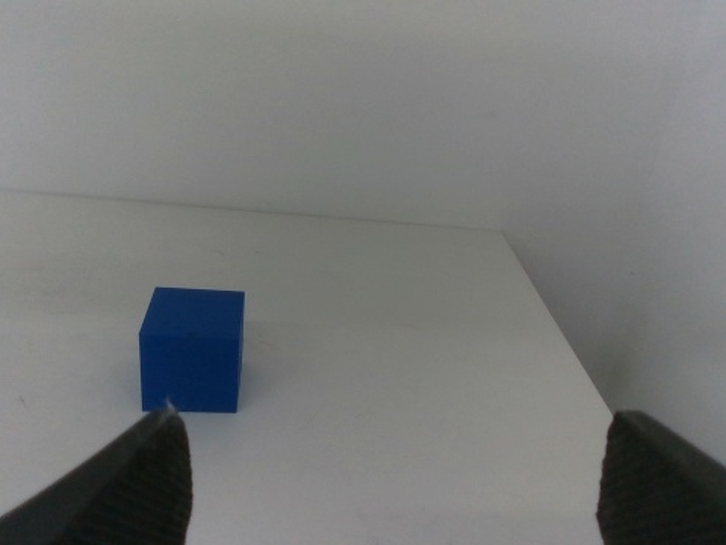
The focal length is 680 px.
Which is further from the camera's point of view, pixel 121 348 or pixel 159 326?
pixel 121 348

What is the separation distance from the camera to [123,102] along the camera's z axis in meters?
0.600

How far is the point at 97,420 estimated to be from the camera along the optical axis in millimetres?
363

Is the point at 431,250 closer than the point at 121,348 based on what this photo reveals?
No

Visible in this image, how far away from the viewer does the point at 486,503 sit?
345mm

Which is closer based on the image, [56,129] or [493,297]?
[493,297]

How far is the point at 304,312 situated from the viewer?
19.54 inches

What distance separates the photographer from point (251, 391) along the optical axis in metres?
0.403

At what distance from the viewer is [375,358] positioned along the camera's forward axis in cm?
45.3

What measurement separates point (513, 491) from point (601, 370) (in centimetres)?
41.3

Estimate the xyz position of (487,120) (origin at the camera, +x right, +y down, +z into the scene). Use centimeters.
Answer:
(11.3, -13.8, 62.2)

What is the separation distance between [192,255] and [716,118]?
440 mm

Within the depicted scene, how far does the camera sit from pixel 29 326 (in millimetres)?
434

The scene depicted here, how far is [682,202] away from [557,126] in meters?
0.127

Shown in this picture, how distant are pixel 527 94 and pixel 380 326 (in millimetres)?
268

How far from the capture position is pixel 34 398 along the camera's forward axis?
1.219 ft

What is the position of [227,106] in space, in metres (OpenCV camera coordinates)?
(-0.120, -0.147, 0.606)

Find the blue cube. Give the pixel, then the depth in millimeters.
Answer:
(194, 348), 362 millimeters
